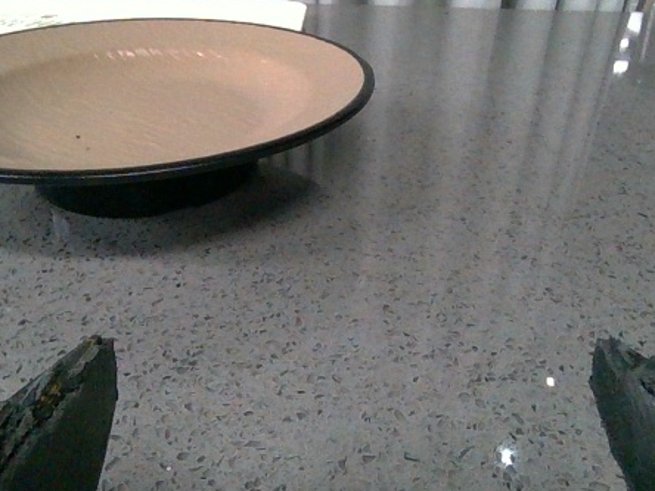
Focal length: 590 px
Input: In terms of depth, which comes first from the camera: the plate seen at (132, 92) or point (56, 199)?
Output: Point (56, 199) is nearer.
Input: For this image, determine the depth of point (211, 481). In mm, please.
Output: Estimated at 146 millimetres.
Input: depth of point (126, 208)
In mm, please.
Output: Maybe 255 millimetres.
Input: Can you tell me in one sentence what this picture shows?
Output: A shallow round dish with a cream-beige inside and a dark rim sits on a shiny grey speckled surface, with dark gripper tips at the lower left and right edges.
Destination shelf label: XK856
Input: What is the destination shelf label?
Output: XK856
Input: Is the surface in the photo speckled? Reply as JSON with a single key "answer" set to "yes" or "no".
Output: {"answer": "yes"}
